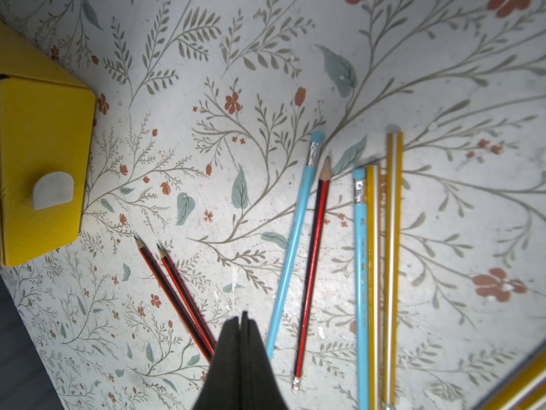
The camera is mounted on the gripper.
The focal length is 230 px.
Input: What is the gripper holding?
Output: Nothing
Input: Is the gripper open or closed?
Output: The gripper looks closed.
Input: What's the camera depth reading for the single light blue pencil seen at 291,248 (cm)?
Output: Roughly 16.9cm
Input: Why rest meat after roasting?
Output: Resting lets the juices redistribute so the meat stays moist when cut.
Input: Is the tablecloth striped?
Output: No, it has a pattern of leaves and flowers.
